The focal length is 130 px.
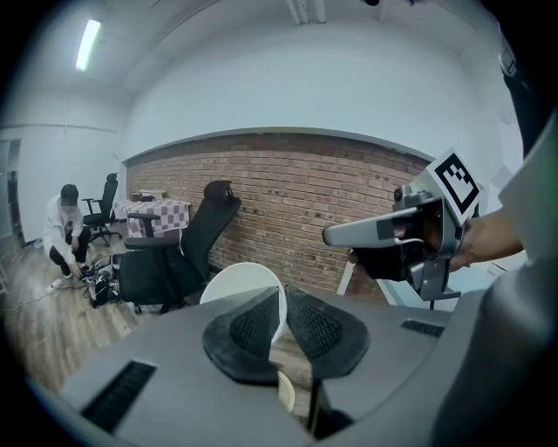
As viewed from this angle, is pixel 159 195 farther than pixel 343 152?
Yes

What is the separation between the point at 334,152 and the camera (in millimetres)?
843

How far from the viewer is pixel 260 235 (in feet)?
3.661

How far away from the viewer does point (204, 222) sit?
88.7cm

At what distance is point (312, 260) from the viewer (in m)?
1.032

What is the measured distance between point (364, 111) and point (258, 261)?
1.426m

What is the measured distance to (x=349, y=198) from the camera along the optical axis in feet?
2.877

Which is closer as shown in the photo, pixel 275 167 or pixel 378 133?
pixel 378 133

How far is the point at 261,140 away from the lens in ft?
3.165

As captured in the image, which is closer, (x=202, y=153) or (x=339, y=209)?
(x=339, y=209)

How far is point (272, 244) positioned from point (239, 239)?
0.325 m

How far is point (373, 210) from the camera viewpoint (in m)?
0.841

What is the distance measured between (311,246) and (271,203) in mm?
465

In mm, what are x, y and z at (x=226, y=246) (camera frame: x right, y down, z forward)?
(-534, 251, 1244)

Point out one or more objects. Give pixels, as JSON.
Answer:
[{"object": "bin", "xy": [285, 391]}]

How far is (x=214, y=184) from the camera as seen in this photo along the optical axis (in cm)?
92.2

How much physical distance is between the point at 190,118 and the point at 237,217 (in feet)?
3.728

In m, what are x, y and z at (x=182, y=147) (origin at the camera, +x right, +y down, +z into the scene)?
(-1.127, -0.852, 1.206)
